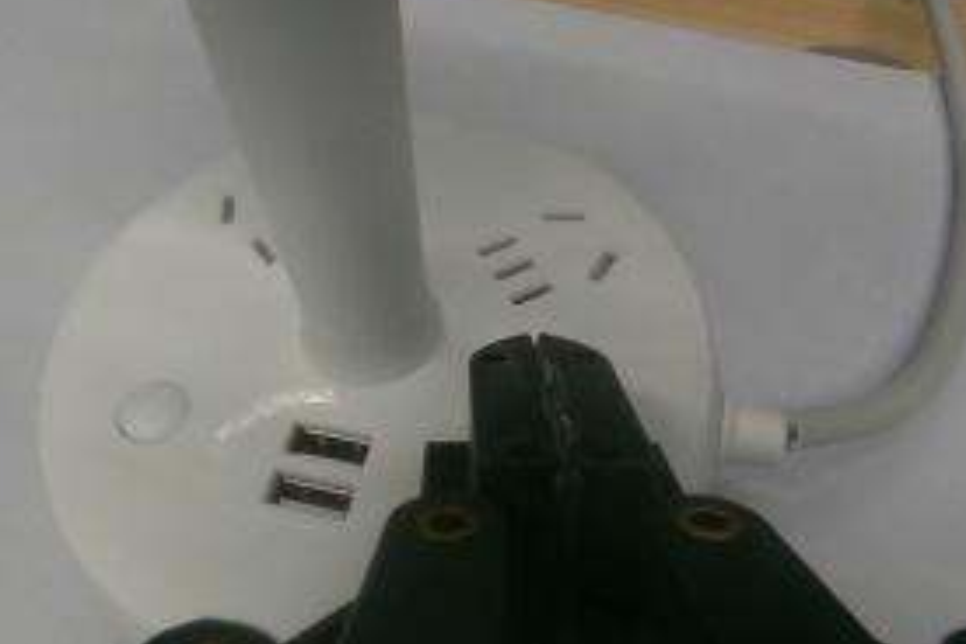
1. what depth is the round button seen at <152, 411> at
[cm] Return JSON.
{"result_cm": 12.4}
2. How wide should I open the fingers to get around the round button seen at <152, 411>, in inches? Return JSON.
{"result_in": 0.5}
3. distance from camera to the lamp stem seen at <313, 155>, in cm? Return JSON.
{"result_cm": 9.0}
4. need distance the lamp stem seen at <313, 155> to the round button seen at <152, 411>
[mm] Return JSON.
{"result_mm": 57}
